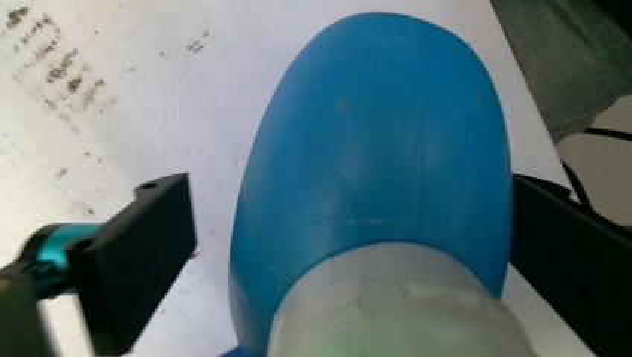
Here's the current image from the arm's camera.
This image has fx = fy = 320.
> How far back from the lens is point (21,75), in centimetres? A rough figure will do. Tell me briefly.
Point (21,75) lies at roughly 20 cm from the camera.
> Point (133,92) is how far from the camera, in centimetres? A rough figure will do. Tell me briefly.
The camera sees point (133,92) at a depth of 21 cm.
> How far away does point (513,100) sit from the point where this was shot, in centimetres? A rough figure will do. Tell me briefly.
The range from the camera to point (513,100) is 22 cm.
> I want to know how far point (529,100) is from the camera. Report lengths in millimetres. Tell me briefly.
The depth of point (529,100) is 217 mm.
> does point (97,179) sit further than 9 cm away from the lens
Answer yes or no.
yes
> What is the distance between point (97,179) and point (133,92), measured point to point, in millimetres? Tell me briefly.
The distance of point (97,179) from point (133,92) is about 67 mm.
